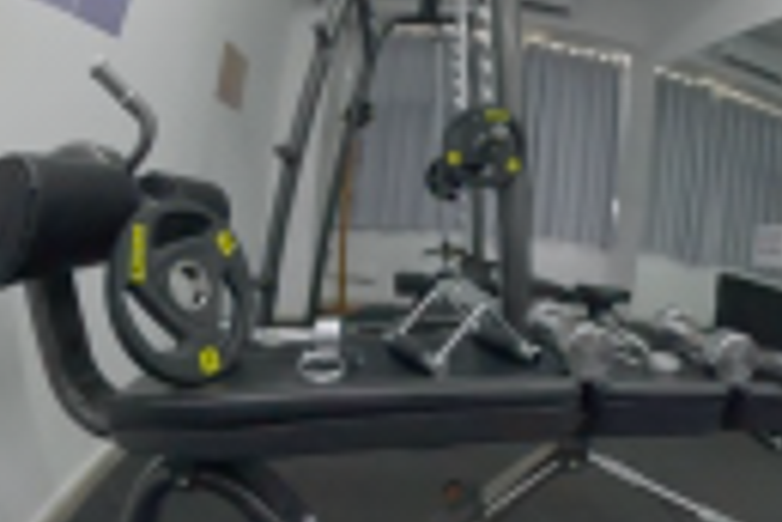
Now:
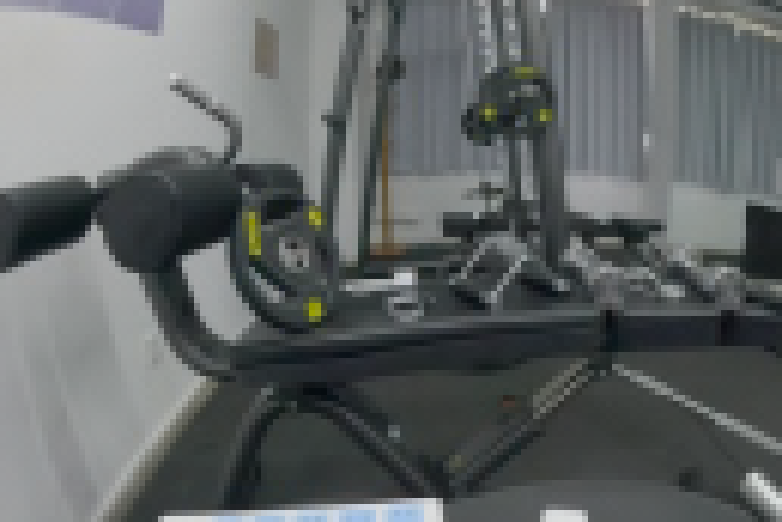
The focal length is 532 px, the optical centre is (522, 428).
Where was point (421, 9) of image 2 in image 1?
[396, 53]
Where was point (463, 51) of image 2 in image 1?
[434, 102]
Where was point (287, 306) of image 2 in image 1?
[177, 353]
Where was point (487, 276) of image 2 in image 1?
[434, 333]
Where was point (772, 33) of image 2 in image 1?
[750, 99]
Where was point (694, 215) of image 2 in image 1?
[659, 287]
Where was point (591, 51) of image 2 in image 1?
[565, 111]
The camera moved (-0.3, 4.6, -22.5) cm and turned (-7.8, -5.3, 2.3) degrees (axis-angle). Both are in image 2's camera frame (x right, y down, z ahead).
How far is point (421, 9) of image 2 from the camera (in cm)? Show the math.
Same point in image 1: (396, 53)
Lens distortion: too large to triangulate
Depth ≈ 324.6 cm
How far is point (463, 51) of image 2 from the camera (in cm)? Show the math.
Same point in image 1: (434, 102)
Lens distortion: too large to triangulate
Depth ≈ 350.4 cm
